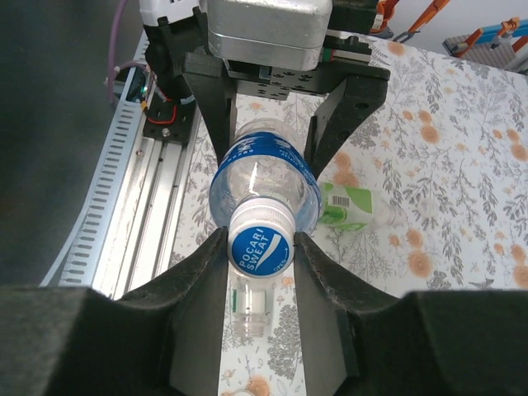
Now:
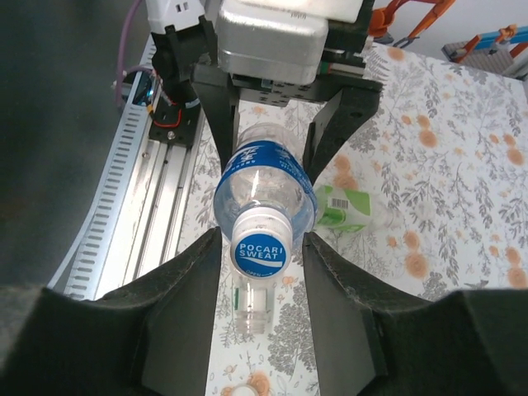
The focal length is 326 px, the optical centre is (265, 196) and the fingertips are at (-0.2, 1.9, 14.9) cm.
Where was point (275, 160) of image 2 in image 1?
[275, 149]
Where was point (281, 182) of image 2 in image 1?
[282, 172]
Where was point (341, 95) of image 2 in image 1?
[346, 84]
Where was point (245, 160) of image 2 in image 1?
[242, 150]
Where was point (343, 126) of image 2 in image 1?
[348, 119]
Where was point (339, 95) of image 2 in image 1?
[343, 84]
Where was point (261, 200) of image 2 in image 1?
[261, 192]
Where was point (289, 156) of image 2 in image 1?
[290, 146]
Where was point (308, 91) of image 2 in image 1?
[309, 81]
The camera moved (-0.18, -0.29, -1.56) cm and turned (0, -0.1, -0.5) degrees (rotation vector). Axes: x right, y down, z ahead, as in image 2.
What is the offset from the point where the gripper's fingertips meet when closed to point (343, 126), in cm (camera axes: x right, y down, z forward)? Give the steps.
Same point in image 1: (348, 119)
Lens distortion: small, but the point shifts too little to triangulate reliably
Depth ≈ 20.2 cm
Right of the camera = (x - centre x) * depth / focal length = (343 - 265) * 20.2 / 326 = 4.8 cm
Down from the camera = (y - centre y) * depth / focal length = (126 - 196) * 20.2 / 326 = -4.3 cm
From the fingertips = (right, down, depth) - fingertips = (4.8, -4.3, 20.2) - (-0.2, 1.9, 14.9) = (5.0, -6.2, 5.3) cm
Between the fingers? no
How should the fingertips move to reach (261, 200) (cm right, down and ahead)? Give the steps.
Same point in image 1: (261, 192)
Lens distortion: small
Corrected for the turn = (261, 192) rotated by (0, 0.1, 0.5) degrees = (262, 192)
Parallax in y = 192 - 200 = -8 px, too small to triangulate
Depth ≈ 17.1 cm
Right of the camera = (x - centre x) * depth / focal length = (261 - 265) * 17.1 / 326 = -0.2 cm
Down from the camera = (y - centre y) * depth / focal length = (200 - 196) * 17.1 / 326 = 0.2 cm
From the fingertips = (right, down, depth) - fingertips = (-0.2, 0.2, 17.1) - (-0.2, 1.9, 14.9) = (0.0, -1.7, 2.2) cm
Between the fingers? no
